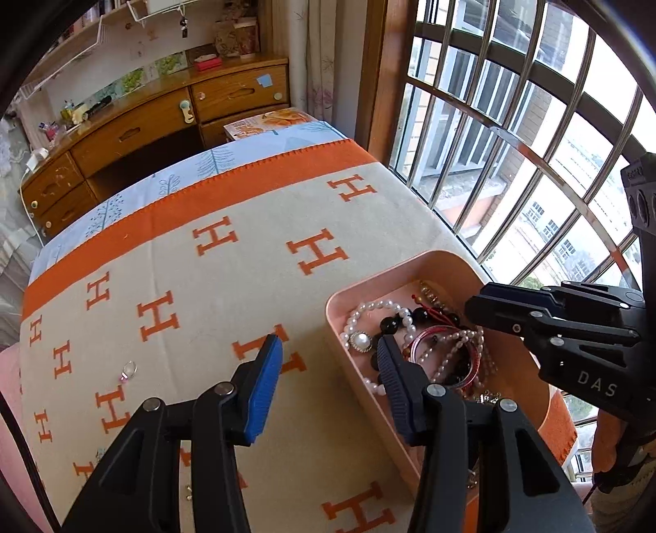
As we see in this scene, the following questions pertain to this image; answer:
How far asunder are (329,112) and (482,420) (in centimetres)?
100.9

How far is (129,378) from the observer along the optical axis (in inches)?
6.63

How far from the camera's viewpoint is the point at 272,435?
15.8cm

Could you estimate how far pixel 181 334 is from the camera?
197mm

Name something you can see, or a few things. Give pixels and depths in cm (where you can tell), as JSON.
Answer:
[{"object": "pink tray", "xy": [403, 269], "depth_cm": 19.4}, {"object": "wooden desk", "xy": [164, 119], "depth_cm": 58.9}, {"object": "small clear gem", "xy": [129, 371]}, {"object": "red bangle", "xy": [474, 360]}, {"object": "blanket", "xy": [230, 296], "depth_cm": 21.9}, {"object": "white pearl bracelet", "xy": [370, 308]}]

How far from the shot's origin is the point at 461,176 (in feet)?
3.500

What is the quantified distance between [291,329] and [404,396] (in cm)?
14.0

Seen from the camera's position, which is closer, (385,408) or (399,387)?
(399,387)

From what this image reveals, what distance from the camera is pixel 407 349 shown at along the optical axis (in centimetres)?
17.9

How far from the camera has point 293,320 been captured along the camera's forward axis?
209 millimetres

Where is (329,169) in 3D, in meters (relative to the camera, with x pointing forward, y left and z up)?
(0.321, -0.004, 0.148)

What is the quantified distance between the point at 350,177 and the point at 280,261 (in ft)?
0.514

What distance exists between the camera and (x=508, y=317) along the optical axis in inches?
4.30

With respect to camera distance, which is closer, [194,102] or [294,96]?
[194,102]

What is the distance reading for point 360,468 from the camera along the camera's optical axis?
0.146m

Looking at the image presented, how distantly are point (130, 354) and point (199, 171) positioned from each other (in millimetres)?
277

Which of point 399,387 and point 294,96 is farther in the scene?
point 294,96

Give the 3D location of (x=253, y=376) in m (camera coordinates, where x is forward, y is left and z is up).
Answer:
(0.087, 0.027, -0.037)
